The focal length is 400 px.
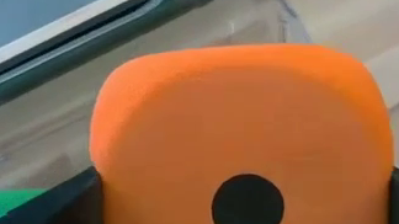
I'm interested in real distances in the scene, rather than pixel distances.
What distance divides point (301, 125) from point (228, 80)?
0.020m

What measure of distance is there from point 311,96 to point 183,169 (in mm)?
34

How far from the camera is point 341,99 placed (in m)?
0.091

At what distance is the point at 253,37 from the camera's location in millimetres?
295

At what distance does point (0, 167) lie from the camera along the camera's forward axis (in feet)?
0.956

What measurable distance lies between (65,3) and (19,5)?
14.9cm

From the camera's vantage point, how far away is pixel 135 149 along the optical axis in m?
0.093

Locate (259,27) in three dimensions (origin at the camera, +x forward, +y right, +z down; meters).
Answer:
(0.297, 0.045, -0.063)

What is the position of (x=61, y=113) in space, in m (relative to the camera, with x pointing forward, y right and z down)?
(0.295, -0.102, 0.001)

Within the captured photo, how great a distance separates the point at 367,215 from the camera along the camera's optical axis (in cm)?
9.3

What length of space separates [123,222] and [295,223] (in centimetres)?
4.0

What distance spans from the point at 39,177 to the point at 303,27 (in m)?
0.221

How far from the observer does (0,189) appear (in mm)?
288

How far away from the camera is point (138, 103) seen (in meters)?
0.093

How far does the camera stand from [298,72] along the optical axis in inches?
3.62

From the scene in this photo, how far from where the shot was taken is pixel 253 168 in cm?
9.3

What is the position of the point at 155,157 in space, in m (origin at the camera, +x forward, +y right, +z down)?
(0.093, -0.010, 0.010)

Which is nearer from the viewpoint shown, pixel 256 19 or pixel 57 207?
pixel 57 207

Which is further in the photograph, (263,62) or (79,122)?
(79,122)

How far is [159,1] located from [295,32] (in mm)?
104

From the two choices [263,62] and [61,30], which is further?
[61,30]
